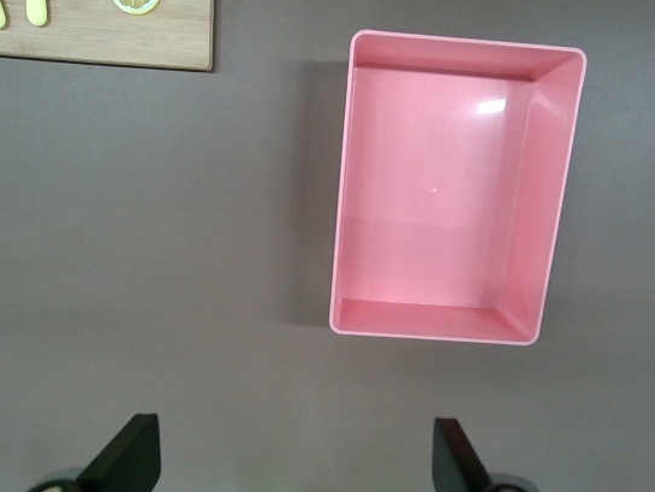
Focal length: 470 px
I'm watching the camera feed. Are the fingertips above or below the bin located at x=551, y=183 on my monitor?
Below.
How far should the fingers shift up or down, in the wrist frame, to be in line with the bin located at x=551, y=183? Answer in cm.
Up by 9.9 cm.
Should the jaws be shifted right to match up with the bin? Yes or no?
Yes.
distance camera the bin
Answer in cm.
50.0 cm.
